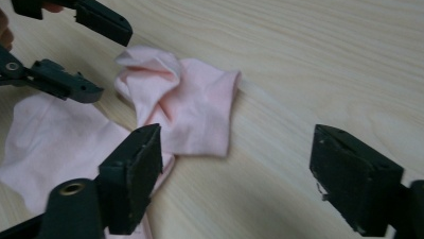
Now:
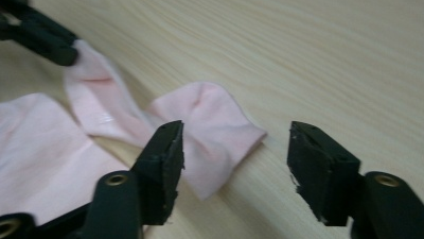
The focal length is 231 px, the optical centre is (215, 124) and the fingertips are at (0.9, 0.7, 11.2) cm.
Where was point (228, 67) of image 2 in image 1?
[225, 41]
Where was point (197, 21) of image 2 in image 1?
[194, 5]
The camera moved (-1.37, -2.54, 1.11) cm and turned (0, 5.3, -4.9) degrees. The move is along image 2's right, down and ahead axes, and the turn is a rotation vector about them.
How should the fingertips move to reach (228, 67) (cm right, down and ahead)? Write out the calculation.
Match in image 1: (225, 41)
Lens distortion: small
With the camera's turn undone = (225, 41) rotated by (0, -5.3, 4.9) degrees = (211, 41)
Parallax in y = 41 - 67 = -26 px
Pixels from centre = 41 - 124 = -83 px
Depth = (focal length * move down - pixels from centre * move ahead) / parallax = (231 * (-2.54) - (-83) * 1.11) / (-26) = (-586.74 - (-92.13)) / (-26) = -494.61 / (-26) = 19.0 cm
Right of the camera = (x - centre x) * depth / focal length = (228 - 215) * 19.0 / 231 = 1.1 cm
Down from the camera = (y - centre y) * depth / focal length = (67 - 124) * 19.0 / 231 = -4.7 cm
Offset = (right, down, depth) - fingertips = (1.1, -4.7, 19.0) - (0.9, 0.7, 11.2) = (0.2, -5.4, 7.8) cm
Would the fingertips close on that exact spot? no
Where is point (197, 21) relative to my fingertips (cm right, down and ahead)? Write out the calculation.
Match in image 1: (194, 5)
Lens distortion: small, but there's too little parallax to triangulate reliably
Depth by eye: about 22.0 cm
Right of the camera = (x - centre x) * depth / focal length = (197 - 215) * 22.0 / 231 = -1.7 cm
Down from the camera = (y - centre y) * depth / focal length = (21 - 124) * 22.0 / 231 = -9.8 cm
Offset = (right, down, depth) - fingertips = (-1.7, -9.8, 22.0) - (0.9, 0.7, 11.2) = (-2.6, -10.5, 10.8) cm
Would the fingertips close on that exact spot? no
